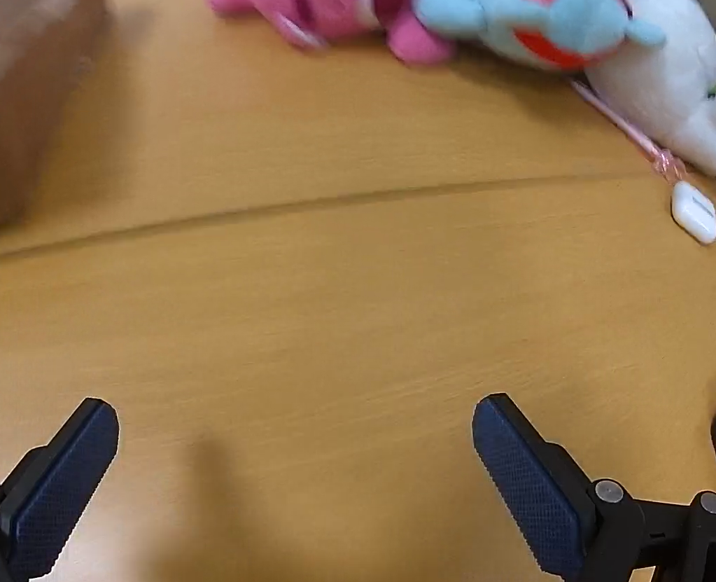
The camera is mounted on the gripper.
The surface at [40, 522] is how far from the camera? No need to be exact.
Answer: 0.06 meters
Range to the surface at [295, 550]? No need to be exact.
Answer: 0.12 meters
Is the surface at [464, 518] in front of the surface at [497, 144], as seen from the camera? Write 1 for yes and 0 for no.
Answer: 1
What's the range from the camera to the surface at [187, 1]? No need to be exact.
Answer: 0.39 meters
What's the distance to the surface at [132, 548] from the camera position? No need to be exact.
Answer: 0.11 meters
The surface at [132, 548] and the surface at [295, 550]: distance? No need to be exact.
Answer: 0.05 meters
